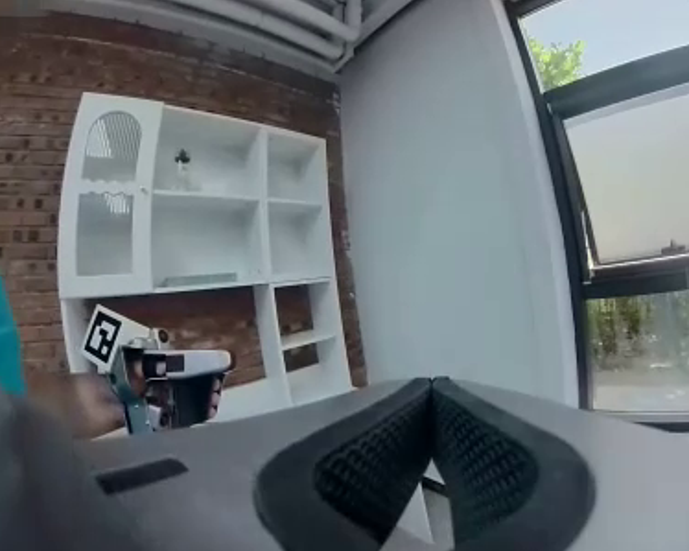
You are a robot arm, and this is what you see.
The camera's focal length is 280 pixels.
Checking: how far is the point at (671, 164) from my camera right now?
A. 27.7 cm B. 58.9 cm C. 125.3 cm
B
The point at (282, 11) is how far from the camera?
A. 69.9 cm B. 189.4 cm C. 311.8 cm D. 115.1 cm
D
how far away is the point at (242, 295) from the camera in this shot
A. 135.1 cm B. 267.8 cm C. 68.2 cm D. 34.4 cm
A
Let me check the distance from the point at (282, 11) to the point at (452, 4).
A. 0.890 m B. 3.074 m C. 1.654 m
A
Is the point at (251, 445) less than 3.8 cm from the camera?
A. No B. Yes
A
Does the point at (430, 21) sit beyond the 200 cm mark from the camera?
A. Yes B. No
B
